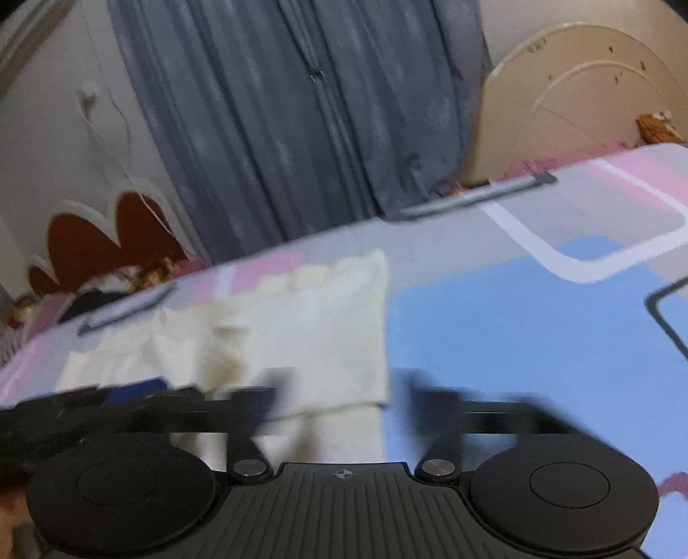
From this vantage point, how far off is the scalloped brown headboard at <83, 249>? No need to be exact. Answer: It's about 48 inches away.
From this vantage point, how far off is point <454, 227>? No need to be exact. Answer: It's about 13 inches away.
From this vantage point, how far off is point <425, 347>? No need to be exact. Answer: It's about 8 inches away.
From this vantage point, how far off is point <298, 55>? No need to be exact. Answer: It's about 36 inches away.
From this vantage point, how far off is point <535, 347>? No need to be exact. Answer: It's about 7 inches away.
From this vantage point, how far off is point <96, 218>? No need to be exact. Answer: It's about 46 inches away.
